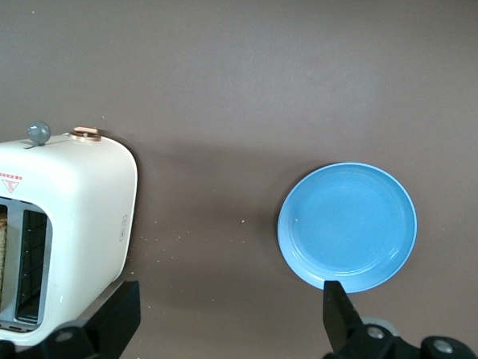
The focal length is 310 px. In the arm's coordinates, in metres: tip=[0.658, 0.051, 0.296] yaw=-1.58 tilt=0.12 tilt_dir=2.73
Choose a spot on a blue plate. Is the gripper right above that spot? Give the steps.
Blue plate: pixel (347, 226)
Going straight down, the gripper lands at: (254, 170)
Error right in the picture ≈ 0.138 m
Error up in the picture ≈ -0.087 m
Picture right, in the arm's axes = (cos(yaw), sin(yaw)) = (cos(-1.58), sin(-1.58)) = (-0.009, -1.000)
Picture up, in the arm's axes = (-sin(yaw), cos(yaw)) = (1.000, -0.009)
Move = error right · picture right + error up · picture up = 0.138 · (-0.009, -1.000) + (-0.087) · (1.000, -0.009) = (-0.088, -0.137) m
Goal = tip + move = (0.658, 0.051) + (-0.088, -0.137) = (0.570, -0.086) m
Length of the move = √((-0.088)² + (-0.137)²) = 0.163 m
Lined up (within 0.02 m)? 0.163 ≥ 0.02, so no
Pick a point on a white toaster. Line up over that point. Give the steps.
White toaster: pixel (68, 214)
Going straight down, the gripper lands at: (254, 170)
Error right in the picture ≈ -0.182 m
Error up in the picture ≈ -0.009 m
Picture right, in the arm's axes = (cos(yaw), sin(yaw)) = (cos(-1.58), sin(-1.58)) = (-0.009, -1.000)
Picture up, in the arm's axes = (-sin(yaw), cos(yaw)) = (1.000, -0.009)
Move = error right · picture right + error up · picture up = -0.182 · (-0.009, -1.000) + (-0.009) · (1.000, -0.009) = (-0.007, 0.182) m
Goal = tip + move = (0.658, 0.051) + (-0.007, 0.182) = (0.651, 0.233) m
Length of the move = √((-0.007)² + 0.182²) = 0.182 m
Lined up to begin with (within 0.02 m)? 0.182 ≥ 0.02, so no
